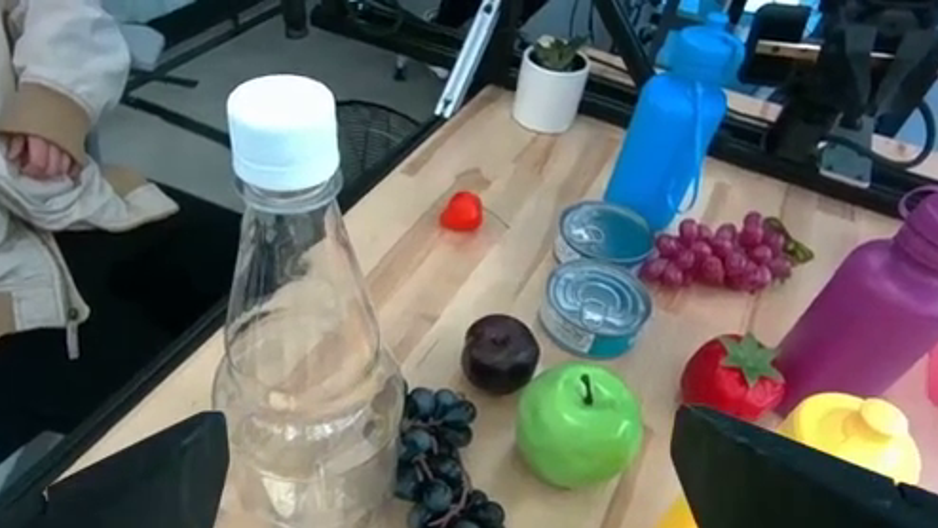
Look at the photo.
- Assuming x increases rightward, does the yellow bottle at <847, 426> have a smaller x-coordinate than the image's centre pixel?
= no
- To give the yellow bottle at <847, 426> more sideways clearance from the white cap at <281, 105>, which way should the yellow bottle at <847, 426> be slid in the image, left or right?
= right
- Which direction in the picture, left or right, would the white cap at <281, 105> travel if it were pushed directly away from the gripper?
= left
